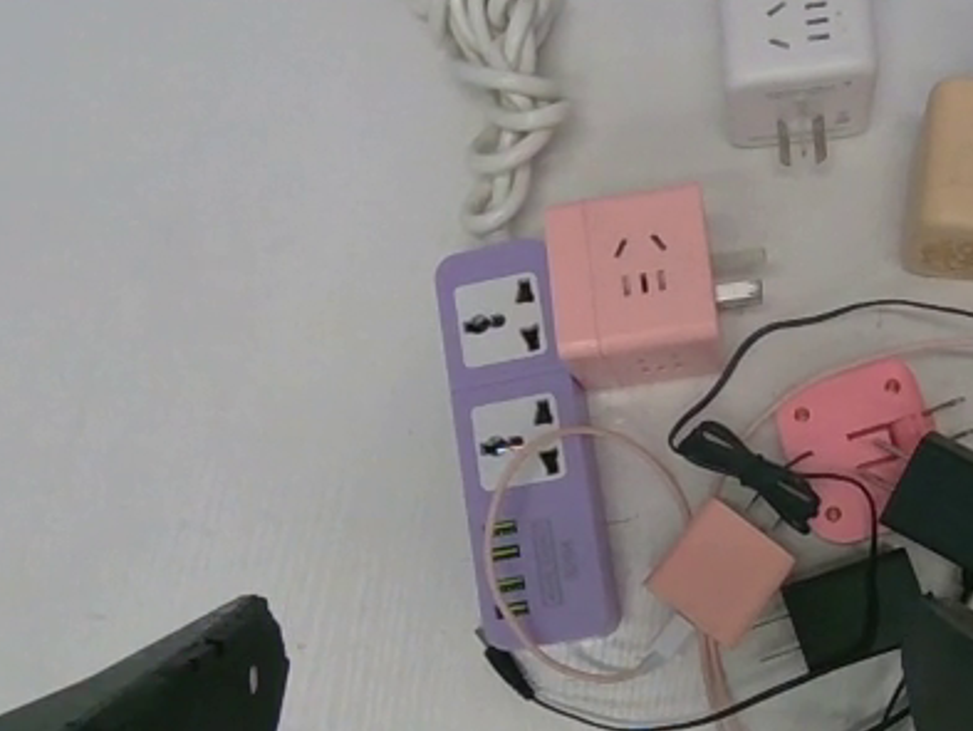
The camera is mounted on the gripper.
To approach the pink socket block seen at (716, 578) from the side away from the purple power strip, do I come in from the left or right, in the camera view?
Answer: right
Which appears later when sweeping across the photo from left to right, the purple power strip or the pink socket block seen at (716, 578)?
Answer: the pink socket block
